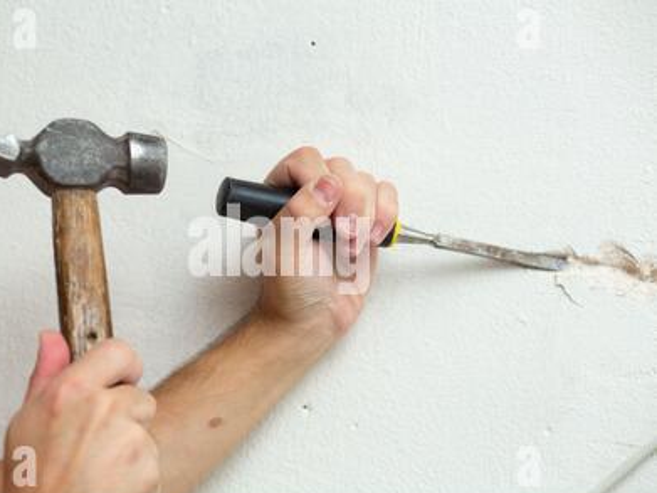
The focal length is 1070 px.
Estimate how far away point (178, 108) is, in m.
0.873
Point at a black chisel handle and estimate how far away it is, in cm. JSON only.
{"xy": [266, 202], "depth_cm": 77.4}
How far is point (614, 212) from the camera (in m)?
0.845
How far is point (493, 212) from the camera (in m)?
0.848
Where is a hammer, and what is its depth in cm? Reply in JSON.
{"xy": [76, 207], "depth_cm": 69.8}
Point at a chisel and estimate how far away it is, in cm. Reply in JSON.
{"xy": [399, 233], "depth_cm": 80.5}
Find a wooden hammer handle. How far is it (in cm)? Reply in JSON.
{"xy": [79, 270], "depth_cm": 68.5}
